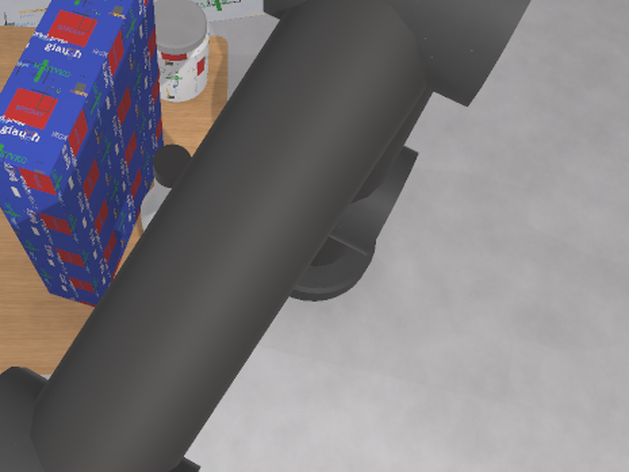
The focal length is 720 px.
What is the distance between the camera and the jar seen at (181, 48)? around 73.5 centimeters
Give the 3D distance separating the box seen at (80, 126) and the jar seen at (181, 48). around 28.3 centimeters
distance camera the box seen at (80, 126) around 48.1 centimeters
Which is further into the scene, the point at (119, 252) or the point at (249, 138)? the point at (119, 252)
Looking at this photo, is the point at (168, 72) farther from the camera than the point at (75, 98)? yes
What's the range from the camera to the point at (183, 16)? around 74.8 centimeters
